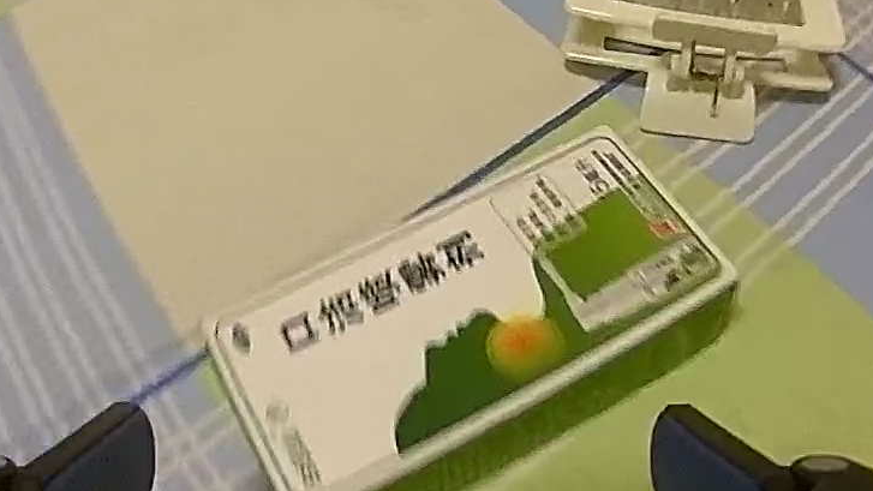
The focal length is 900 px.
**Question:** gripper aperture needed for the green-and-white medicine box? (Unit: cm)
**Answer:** 6 cm

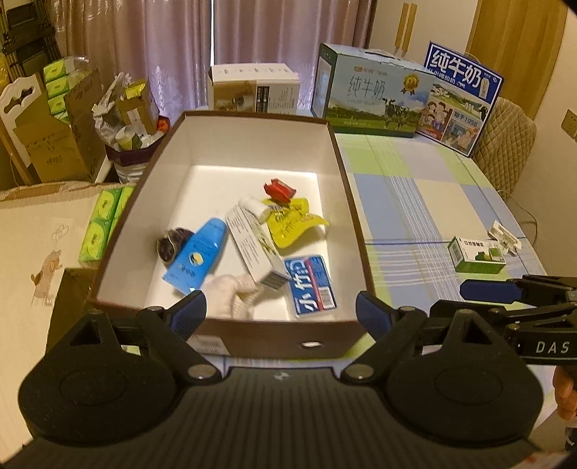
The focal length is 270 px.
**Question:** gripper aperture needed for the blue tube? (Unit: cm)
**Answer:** 4 cm

